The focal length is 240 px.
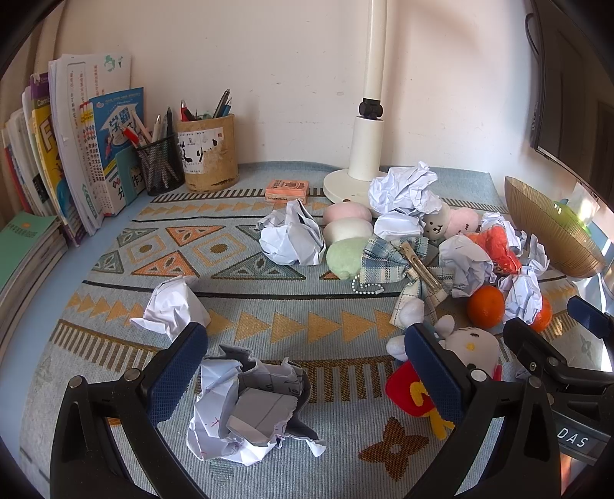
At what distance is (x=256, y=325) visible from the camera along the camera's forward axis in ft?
0.560

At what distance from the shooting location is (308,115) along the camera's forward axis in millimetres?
359

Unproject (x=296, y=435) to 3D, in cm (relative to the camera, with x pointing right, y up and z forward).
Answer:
(-0.4, -8.7, 9.0)

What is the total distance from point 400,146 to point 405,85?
0.399 feet

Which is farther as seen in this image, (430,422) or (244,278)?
(244,278)

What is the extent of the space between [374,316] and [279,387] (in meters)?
0.106

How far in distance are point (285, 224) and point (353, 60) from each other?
0.330m

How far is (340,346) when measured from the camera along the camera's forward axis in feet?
0.520

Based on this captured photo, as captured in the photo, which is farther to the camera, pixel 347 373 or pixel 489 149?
pixel 489 149

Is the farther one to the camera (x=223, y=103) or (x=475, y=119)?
(x=475, y=119)

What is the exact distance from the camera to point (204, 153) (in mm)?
308

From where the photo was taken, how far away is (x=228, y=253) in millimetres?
236

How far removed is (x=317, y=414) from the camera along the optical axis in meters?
0.120

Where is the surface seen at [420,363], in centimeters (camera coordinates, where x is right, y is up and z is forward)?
(4.9, -4.6, 8.5)

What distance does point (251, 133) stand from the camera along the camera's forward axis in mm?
378

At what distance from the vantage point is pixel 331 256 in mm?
203

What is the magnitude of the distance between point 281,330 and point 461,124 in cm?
49.4

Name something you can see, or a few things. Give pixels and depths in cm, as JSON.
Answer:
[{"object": "counter", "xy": [115, 238], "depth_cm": 25.5}, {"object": "crumpled paper ball", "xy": [246, 411], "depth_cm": 8.1}, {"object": "white plush cat", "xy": [468, 346], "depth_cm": 11.2}]
